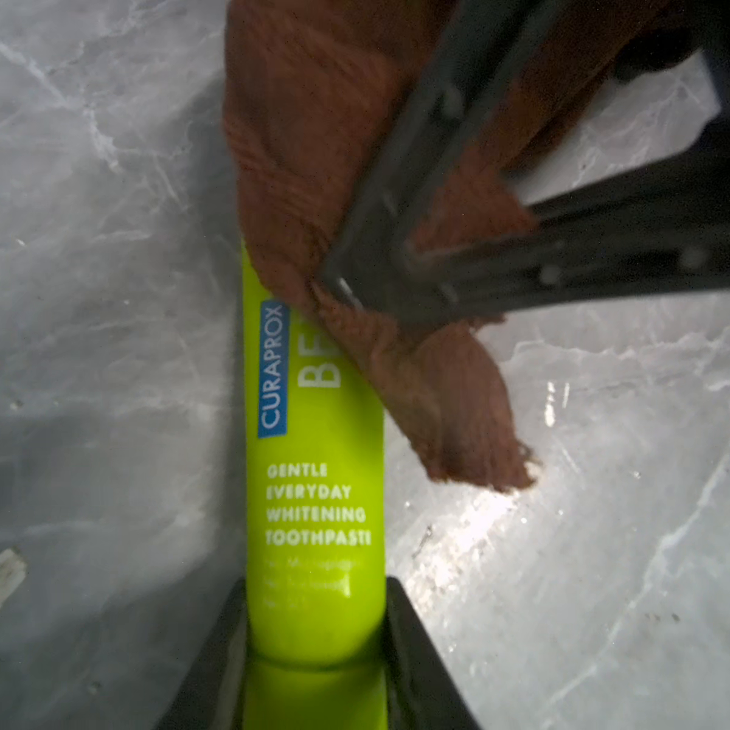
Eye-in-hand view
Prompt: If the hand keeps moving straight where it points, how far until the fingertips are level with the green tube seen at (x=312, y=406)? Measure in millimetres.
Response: 12 mm in the pointing direction.

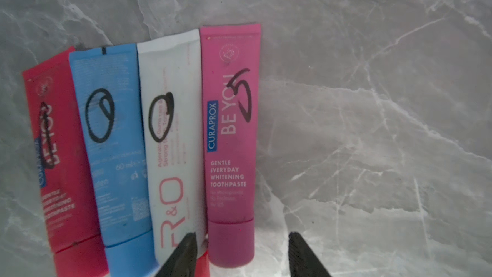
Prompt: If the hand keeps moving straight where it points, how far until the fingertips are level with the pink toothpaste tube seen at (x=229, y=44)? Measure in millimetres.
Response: 84 mm in the pointing direction.

